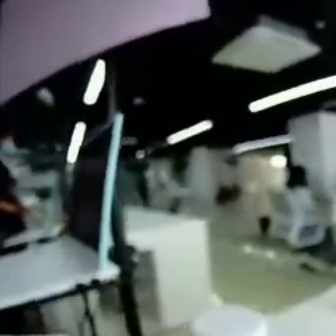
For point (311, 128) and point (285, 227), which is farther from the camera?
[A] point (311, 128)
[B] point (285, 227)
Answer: [A]
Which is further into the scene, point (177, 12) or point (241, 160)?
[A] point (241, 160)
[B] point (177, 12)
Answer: [A]
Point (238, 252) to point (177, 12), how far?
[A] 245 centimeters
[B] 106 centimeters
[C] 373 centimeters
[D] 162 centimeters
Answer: [C]
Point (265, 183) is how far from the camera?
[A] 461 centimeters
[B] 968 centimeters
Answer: [A]
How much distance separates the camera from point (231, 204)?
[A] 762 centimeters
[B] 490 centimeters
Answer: [B]
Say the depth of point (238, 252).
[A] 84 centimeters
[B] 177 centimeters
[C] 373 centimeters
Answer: [C]
